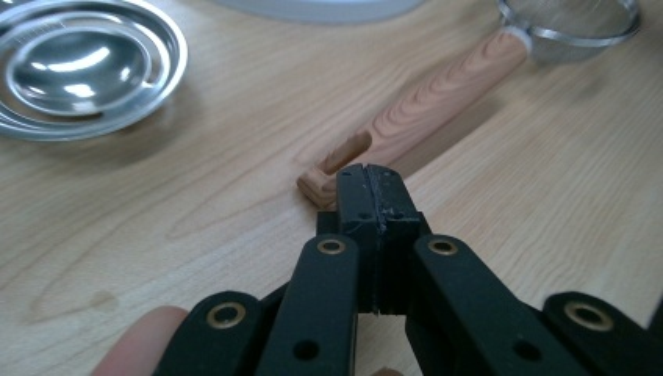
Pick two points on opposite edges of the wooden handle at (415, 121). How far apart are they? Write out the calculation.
Actual span ≈ 1.8 cm
Endpoints: (399, 98), (426, 136)
Span in pixels = sqrt((426 - 399)^2 + (136 - 98)^2) = 47 px
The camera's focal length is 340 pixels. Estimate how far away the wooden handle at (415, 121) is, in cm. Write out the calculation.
Depth = focal length * actual span / span in pixels = 340 * 1.8 / 47 = 13.0 cm
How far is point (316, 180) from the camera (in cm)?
11.7
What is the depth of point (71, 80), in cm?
11.7
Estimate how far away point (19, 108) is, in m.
0.107
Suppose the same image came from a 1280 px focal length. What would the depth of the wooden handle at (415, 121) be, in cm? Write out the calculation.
Depth = focal length * actual span / span in pixels = 1280 * 1.8 / 47 = 49.0 cm
